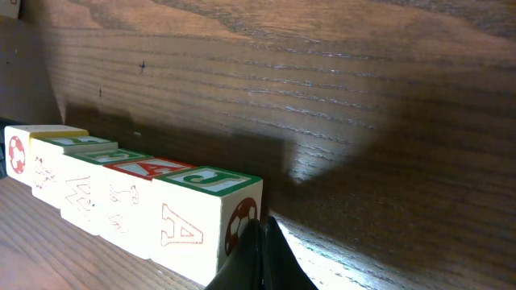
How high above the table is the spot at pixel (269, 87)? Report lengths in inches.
0.0 inches.

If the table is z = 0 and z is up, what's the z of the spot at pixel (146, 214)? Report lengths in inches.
1.4 inches.

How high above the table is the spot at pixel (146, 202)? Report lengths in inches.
1.4 inches.

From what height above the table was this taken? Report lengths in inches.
3.8 inches.

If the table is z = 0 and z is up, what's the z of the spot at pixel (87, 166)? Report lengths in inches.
1.3 inches.

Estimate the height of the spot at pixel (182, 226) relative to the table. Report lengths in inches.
1.4 inches.

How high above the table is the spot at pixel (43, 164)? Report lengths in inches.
1.3 inches.

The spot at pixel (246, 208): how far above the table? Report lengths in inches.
0.7 inches.

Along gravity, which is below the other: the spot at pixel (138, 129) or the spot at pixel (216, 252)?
The spot at pixel (138, 129).

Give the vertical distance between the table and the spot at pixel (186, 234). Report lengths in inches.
1.4 inches.

